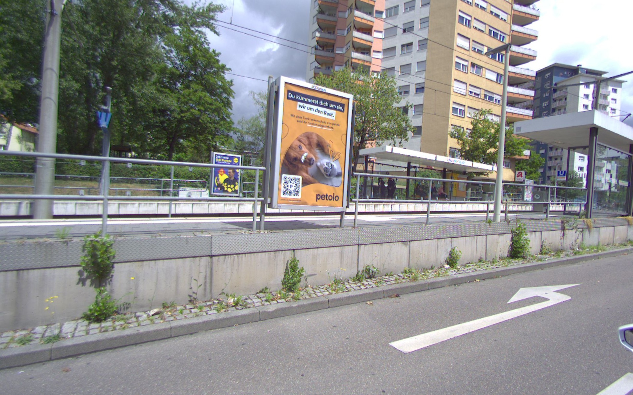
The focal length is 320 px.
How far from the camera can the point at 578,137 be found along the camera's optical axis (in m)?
11.9

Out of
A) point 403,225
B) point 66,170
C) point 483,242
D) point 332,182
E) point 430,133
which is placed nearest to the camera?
point 332,182

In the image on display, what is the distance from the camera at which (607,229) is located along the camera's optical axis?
35.8 feet

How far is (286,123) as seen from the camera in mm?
4800

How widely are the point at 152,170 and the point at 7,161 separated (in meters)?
8.58

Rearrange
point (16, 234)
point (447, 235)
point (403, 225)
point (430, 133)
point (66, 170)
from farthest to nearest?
1. point (430, 133)
2. point (66, 170)
3. point (447, 235)
4. point (403, 225)
5. point (16, 234)

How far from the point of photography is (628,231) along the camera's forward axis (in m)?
12.0

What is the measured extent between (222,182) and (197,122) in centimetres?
1534

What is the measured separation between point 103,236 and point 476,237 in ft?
22.6

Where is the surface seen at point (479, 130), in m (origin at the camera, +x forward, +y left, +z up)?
(35.84, -17.76, 7.41)

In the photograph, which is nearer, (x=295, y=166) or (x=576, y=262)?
(x=295, y=166)

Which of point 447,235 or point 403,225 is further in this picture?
point 447,235

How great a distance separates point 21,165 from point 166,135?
10816 millimetres

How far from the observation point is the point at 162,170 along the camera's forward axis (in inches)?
875

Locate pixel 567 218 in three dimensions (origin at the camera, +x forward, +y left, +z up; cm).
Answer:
(906, -693, -50)

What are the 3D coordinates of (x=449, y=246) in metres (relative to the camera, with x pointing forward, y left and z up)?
(6.69, -2.69, -0.93)

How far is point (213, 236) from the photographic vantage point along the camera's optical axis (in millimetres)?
4233

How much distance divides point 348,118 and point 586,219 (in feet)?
30.1

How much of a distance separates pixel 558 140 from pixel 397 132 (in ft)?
87.9

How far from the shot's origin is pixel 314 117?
198 inches

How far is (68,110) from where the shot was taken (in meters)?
22.2

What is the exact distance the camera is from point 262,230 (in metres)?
4.54

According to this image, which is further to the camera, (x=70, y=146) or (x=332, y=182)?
(x=70, y=146)
